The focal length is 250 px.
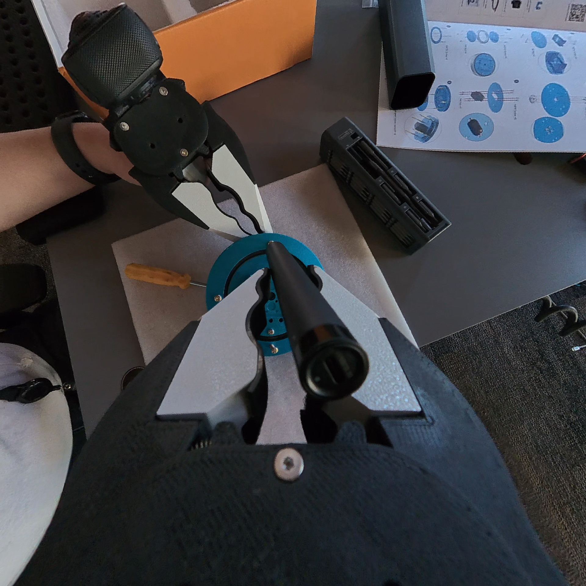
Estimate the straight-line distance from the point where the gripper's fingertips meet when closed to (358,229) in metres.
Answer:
0.17

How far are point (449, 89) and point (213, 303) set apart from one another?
15.89 inches

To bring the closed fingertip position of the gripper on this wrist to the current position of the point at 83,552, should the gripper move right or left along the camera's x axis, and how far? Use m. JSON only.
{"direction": "left", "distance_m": 0.032}

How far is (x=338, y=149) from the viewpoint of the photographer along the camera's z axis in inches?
10.79

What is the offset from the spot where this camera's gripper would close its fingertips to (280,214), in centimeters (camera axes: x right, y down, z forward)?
(-1.3, -8.2, 14.4)

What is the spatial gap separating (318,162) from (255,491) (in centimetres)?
33.7

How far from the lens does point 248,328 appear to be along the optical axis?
9.3 cm

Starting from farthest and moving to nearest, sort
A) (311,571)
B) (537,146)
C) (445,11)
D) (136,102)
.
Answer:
(445,11), (537,146), (136,102), (311,571)

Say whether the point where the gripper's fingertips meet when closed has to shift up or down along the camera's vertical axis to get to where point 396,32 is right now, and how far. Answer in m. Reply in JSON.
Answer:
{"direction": "up", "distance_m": 0.298}

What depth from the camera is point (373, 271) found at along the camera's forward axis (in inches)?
11.04

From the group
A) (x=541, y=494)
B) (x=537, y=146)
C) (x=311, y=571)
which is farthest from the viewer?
(x=541, y=494)

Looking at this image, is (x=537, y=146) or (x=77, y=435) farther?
(x=77, y=435)

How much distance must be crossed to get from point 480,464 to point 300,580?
1.71 inches

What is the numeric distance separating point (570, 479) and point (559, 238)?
1112 mm

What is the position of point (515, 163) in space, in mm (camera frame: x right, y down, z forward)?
(278, -161, 307)

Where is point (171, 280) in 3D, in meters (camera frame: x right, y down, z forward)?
(-0.132, -0.013, 0.268)

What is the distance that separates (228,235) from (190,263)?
7.9cm

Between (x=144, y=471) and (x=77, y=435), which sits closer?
(x=144, y=471)

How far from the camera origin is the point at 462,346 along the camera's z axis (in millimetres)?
942

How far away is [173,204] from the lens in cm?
21.2

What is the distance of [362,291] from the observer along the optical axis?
0.28m

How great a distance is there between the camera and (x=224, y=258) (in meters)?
0.23

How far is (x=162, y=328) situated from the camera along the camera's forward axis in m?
0.27

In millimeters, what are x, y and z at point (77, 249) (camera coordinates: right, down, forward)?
(-257, -52, 294)

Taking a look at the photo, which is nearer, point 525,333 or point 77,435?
point 77,435

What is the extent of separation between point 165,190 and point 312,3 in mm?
288

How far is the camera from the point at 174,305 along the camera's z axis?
27.7cm
